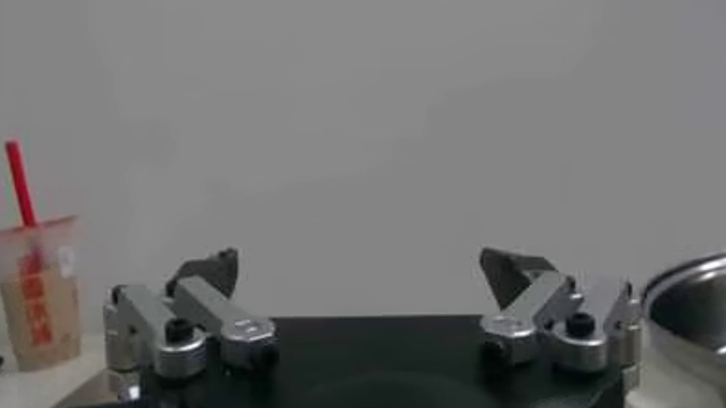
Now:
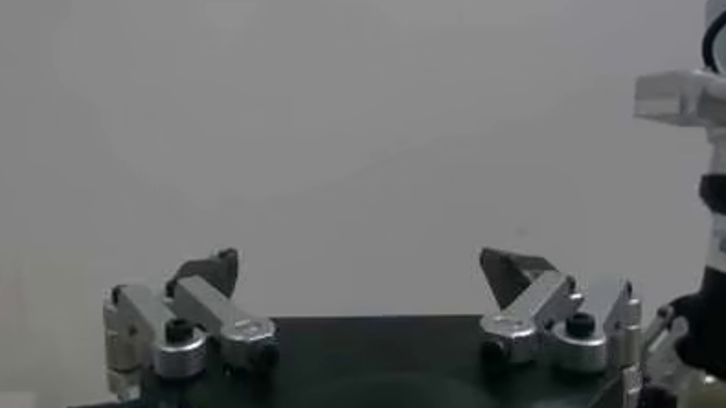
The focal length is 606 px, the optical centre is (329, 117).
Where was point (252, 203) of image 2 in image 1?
[315, 137]
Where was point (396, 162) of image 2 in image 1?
[452, 86]
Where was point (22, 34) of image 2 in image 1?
out of view
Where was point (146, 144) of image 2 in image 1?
[207, 90]
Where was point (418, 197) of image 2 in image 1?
[477, 118]
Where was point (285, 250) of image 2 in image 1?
[352, 180]
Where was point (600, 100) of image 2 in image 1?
[654, 5]
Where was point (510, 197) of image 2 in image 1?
[569, 110]
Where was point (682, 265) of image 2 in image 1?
out of view
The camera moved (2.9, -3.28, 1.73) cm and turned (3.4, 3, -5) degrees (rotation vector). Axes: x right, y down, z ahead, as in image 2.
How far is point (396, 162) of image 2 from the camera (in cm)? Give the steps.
Same point in image 1: (452, 86)
Lens distortion: small
Corrected for the turn = (452, 86) rotated by (-3.4, -3, 5) degrees = (420, 131)
Shift in y = 131 − 162 = -31 px
Pixels from centre = 131 − 117 = 14 px
Depth = (focal length × move down − pixels from centre × move ahead) / shift = (606 × (-3.28) − 14 × 1.73) / (-31) = (-1987.68 − 24.22) / (-31) = -2011.9 / (-31) = 64.9 cm
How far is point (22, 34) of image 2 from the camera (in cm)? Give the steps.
Same point in image 1: out of view, so can't triangulate
Estimated depth ≈ 69.8 cm
